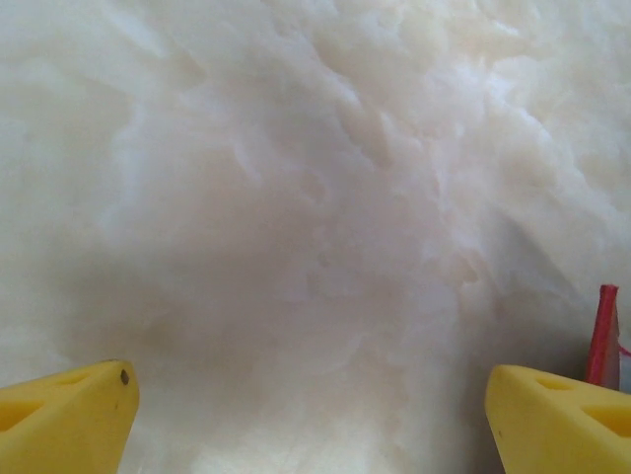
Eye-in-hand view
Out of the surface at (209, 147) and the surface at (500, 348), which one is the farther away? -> the surface at (500, 348)
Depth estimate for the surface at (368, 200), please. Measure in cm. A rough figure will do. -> 14cm
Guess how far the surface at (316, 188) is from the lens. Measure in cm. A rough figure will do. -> 13cm
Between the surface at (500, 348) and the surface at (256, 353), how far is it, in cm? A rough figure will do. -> 10cm
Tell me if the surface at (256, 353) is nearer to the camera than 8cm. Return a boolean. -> false
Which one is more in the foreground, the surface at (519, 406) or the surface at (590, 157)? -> the surface at (519, 406)
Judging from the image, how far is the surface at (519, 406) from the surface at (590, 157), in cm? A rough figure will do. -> 15cm
